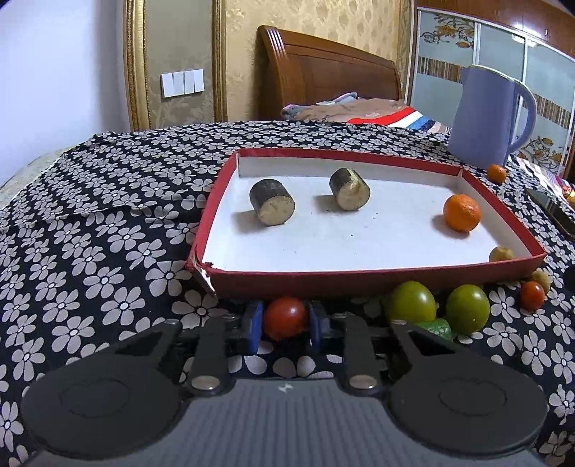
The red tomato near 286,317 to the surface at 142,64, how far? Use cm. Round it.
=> 92cm
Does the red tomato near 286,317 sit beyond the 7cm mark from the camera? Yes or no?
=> yes
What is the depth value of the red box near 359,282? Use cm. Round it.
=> 16cm
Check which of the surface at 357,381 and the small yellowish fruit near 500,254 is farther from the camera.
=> the small yellowish fruit near 500,254
